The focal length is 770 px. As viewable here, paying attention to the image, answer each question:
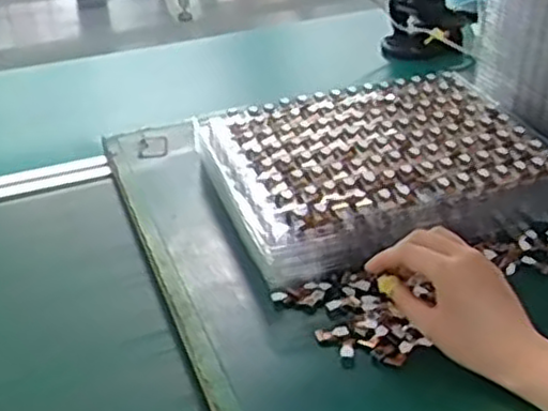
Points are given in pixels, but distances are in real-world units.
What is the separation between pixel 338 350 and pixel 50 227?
0.324 metres

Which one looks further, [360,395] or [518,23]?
[518,23]

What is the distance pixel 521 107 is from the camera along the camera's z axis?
784mm

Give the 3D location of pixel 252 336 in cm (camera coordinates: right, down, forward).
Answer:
(-1.6, 9.6, 56.5)

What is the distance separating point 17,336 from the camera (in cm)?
60.1

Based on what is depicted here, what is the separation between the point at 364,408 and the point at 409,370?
0.047 m

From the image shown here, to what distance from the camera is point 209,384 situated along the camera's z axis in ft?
1.741

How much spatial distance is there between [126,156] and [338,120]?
225mm

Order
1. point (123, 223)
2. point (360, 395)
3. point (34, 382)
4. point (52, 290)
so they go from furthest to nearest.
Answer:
point (123, 223) → point (52, 290) → point (34, 382) → point (360, 395)

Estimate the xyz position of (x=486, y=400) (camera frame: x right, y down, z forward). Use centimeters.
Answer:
(13.9, 12.7, 50.0)

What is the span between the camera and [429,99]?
75.6 centimetres

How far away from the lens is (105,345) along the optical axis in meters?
0.587

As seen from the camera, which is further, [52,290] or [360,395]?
[52,290]

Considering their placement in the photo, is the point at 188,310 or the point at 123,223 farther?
the point at 123,223

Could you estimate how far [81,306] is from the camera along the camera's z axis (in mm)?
629

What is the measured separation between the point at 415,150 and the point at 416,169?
0.108 feet

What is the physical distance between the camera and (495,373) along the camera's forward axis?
0.491 meters

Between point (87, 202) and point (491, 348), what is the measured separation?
434mm

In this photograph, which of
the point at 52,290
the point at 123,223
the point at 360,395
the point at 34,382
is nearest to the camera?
the point at 360,395

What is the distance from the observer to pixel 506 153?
667 millimetres

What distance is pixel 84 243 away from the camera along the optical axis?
0.704m

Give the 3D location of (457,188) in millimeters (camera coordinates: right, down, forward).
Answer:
(150, -14, 627)

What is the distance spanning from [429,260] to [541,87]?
1.077 feet
